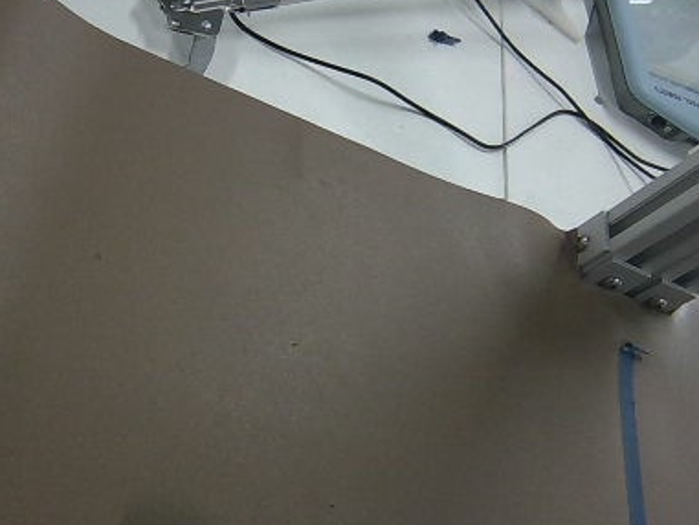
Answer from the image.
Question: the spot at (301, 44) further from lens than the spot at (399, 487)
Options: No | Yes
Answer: Yes

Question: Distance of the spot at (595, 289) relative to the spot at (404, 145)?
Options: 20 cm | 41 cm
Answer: 20 cm

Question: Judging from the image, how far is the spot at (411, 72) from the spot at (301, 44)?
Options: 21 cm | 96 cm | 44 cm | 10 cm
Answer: 10 cm

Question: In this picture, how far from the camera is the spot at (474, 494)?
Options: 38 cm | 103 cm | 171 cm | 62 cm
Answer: 38 cm

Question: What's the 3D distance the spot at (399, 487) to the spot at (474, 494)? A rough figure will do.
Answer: 4 cm

